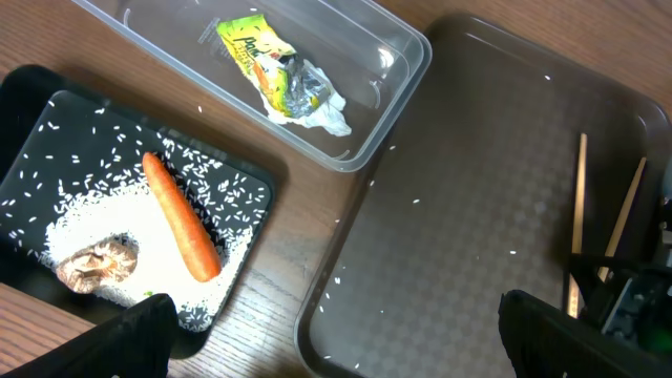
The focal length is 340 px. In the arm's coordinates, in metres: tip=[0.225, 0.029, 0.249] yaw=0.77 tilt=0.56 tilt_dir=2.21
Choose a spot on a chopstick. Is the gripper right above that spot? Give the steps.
Chopstick: pixel (626, 206)
Spot straight below the gripper: (317, 247)
Gap right in the image ≈ 0.334 m
Gap up in the image ≈ 0.044 m
Image right, in the arm's axes = (cos(yaw), sin(yaw)) = (cos(0.77), sin(0.77)) = (0.718, 0.696)
Image up, in the arm's axes = (-sin(yaw), cos(yaw)) = (-0.696, 0.718)
Move = gap right · image right + gap up · image up = 0.334 · (0.718, 0.696) + 0.044 · (-0.696, 0.718) = (0.209, 0.264) m
Goal = tip + move = (0.225, 0.029) + (0.209, 0.264) = (0.434, 0.293) m
Distance to move = √(0.209² + 0.264²) = 0.337 m
Lined up (within 0.02 m)? 0.337 ≥ 0.02, so no
